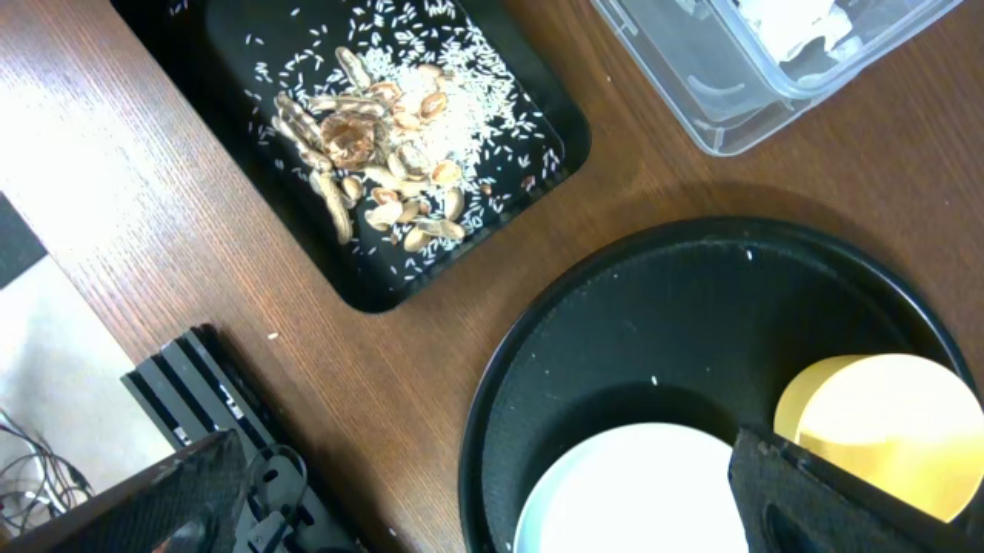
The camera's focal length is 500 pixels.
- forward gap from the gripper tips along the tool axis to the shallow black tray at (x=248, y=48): 30 centimeters
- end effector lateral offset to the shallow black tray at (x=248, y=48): left by 17 centimeters
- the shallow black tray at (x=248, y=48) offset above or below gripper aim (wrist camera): up by 6 centimeters
